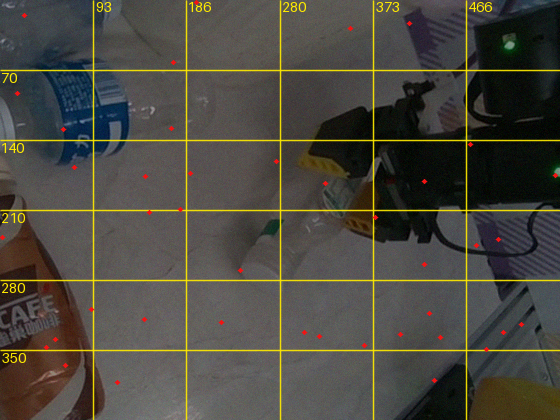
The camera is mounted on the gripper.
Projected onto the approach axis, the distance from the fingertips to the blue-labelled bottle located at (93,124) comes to 22.3 centimetres.
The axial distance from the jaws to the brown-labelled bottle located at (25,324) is 14.1 centimetres.
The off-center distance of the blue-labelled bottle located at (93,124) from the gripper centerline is 7.5 centimetres left.
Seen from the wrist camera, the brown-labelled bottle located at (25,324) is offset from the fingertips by 10.2 centimetres left.
